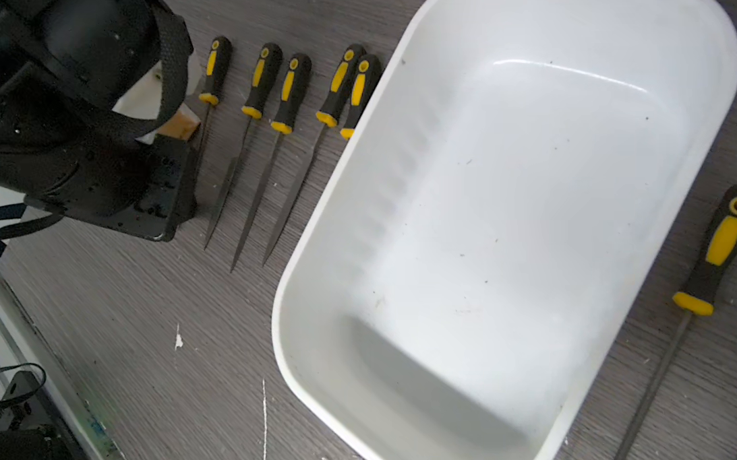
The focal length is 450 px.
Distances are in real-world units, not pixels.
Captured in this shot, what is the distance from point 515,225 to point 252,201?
21.5 cm

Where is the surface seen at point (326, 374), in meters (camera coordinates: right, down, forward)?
(-0.024, 0.079, 0.260)

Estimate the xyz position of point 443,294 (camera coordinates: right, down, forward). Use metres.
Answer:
(0.046, 0.038, 0.275)

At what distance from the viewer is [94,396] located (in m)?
0.42

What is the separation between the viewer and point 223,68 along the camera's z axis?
1.462ft

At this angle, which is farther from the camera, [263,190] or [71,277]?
[71,277]

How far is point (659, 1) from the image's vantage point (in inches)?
8.05

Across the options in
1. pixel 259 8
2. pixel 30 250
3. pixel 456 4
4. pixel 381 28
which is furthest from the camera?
pixel 30 250

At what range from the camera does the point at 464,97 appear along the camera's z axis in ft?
0.97

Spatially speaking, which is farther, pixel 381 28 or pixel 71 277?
pixel 71 277

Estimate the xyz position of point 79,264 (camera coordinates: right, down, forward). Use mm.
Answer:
(-298, 35, 488)

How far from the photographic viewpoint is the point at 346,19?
391 mm

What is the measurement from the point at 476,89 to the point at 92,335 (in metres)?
0.41

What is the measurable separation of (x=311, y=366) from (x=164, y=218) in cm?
14.1

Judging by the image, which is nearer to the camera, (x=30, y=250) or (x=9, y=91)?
(x=9, y=91)

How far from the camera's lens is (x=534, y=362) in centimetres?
23.8

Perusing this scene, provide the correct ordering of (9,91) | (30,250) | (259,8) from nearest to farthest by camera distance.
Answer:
(9,91)
(259,8)
(30,250)

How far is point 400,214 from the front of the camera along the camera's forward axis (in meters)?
0.30

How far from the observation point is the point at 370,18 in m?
0.38

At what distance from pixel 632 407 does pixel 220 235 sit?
0.32 m

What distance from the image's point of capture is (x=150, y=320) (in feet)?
1.35

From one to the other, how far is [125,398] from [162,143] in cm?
21.9

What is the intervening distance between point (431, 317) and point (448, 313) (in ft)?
0.04
